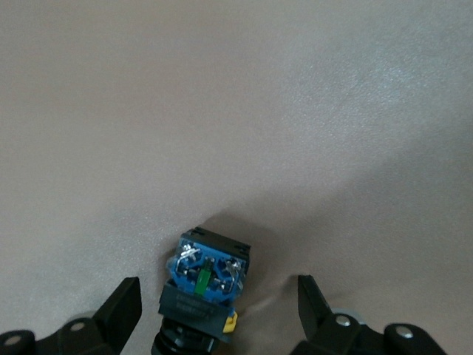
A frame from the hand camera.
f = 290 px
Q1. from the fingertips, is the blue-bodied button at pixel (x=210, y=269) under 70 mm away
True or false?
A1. True

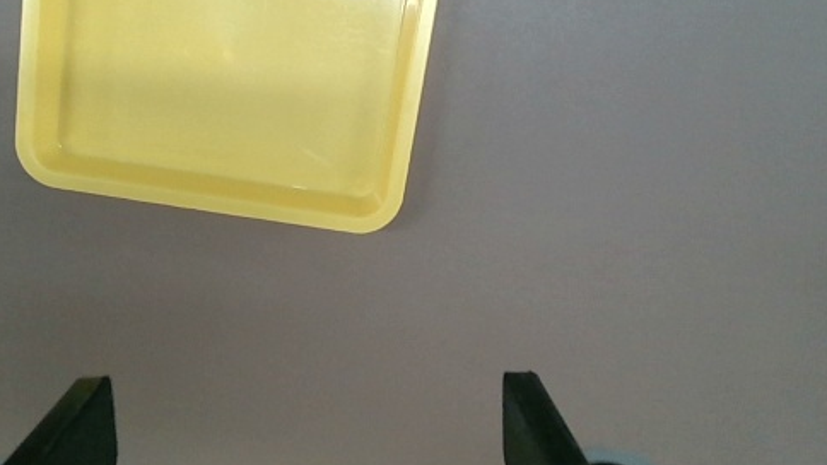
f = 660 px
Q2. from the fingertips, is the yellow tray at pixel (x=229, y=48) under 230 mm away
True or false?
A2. False

